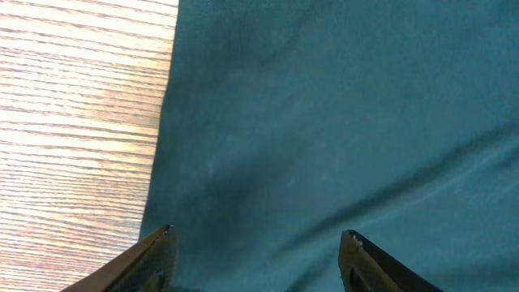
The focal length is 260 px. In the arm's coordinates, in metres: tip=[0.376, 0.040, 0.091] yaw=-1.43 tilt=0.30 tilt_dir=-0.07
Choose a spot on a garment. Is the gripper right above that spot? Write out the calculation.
Garment: at (339, 129)
Going straight down, the gripper lands at: (250, 171)
Error right in the image ≈ 0.064 m
Error up in the image ≈ 0.030 m
Image right, in the arm's axes = (cos(yaw), sin(yaw)) = (cos(-1.43), sin(-1.43)) = (0.140, -0.990)
Image up, in the arm's axes = (-sin(yaw), cos(yaw)) = (0.990, 0.140)
Move = error right × image right + error up × image up = 0.064 × (0.140, -0.990) + 0.030 × (0.990, 0.140) = (0.039, -0.059) m
Goal = tip + move = (0.376, 0.040) + (0.039, -0.059) = (0.415, -0.019) m
Length of the move = √(0.039² + (-0.059)²) = 0.071 m
Lined up (within 0.02 m)? 0.071 ≥ 0.02, so no
